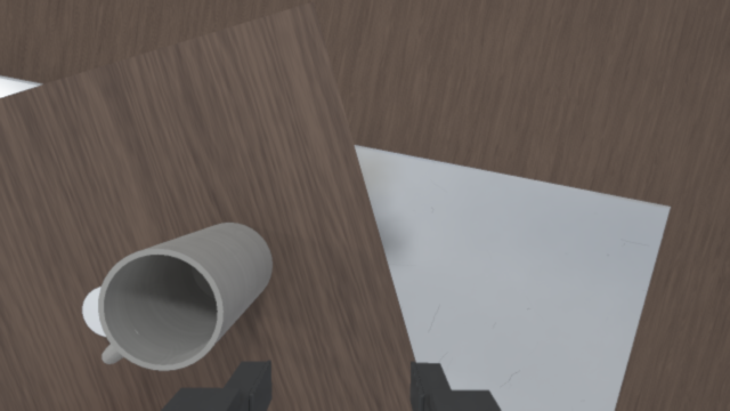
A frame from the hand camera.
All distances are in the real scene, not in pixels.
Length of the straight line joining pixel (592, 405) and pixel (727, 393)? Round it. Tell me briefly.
1.35 m or so.

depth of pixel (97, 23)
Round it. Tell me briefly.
It's roughly 1.03 m from the lens.

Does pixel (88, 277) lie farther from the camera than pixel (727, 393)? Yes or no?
no

